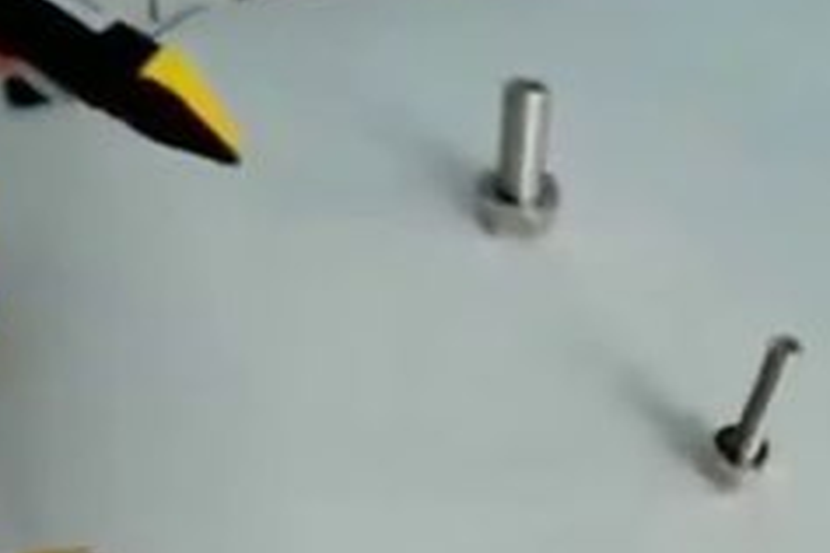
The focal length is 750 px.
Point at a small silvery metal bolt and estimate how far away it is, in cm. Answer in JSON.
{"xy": [520, 197], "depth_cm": 31.8}
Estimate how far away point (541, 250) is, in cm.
31.9
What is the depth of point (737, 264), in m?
0.317
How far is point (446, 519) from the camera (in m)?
0.213
